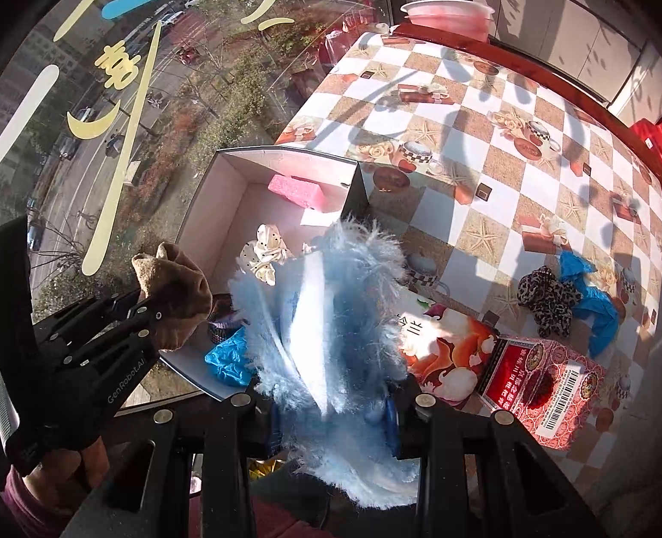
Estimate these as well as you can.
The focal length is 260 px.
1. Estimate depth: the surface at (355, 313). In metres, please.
0.089 m.
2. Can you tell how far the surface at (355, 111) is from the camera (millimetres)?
390 mm.
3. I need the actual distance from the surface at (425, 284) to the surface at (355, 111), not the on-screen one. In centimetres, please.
30.5 cm.
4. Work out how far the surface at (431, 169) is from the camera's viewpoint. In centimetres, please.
33.9 cm.
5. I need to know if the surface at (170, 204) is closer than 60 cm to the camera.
No.
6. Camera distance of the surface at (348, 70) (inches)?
16.3 in.
